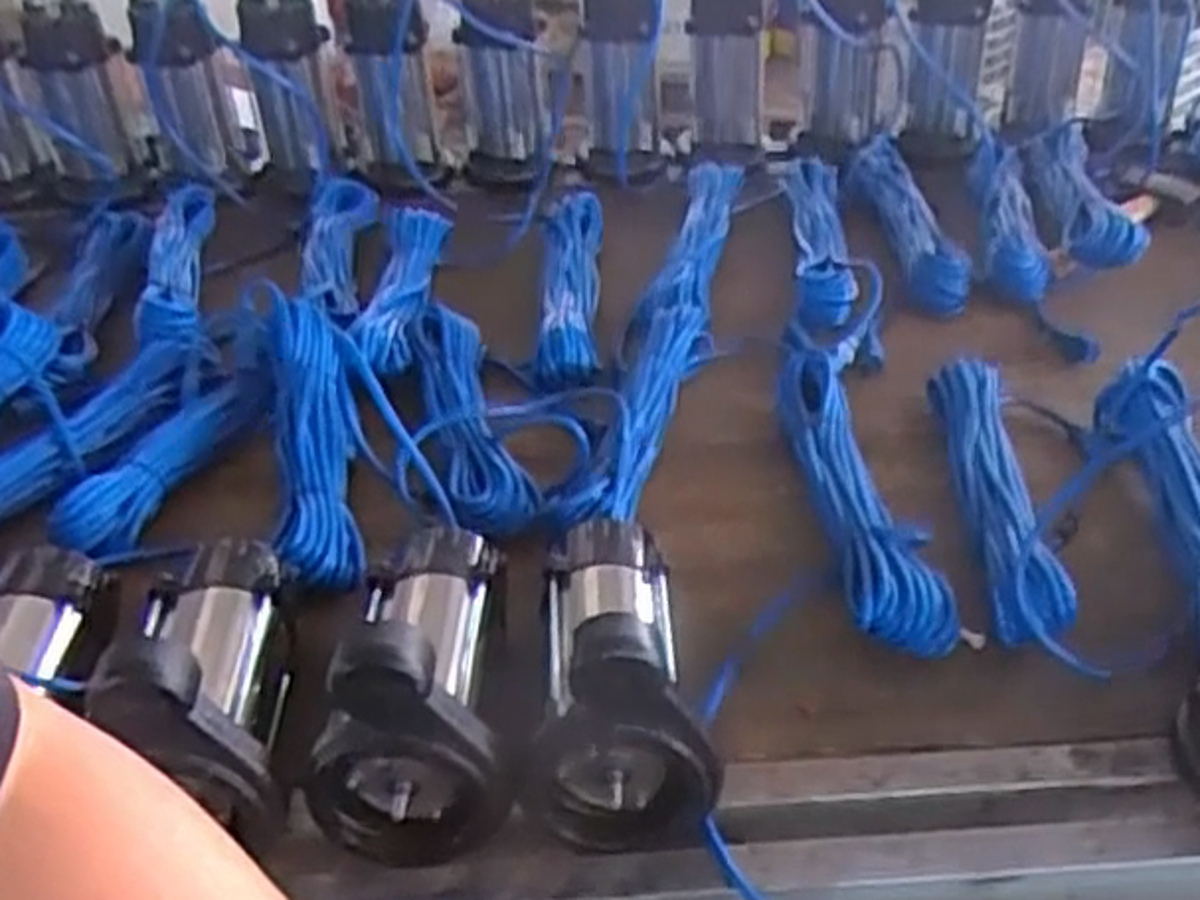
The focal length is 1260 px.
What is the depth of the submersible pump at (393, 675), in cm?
82.4
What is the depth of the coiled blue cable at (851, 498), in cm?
103.5
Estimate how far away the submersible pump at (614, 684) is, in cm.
82.4
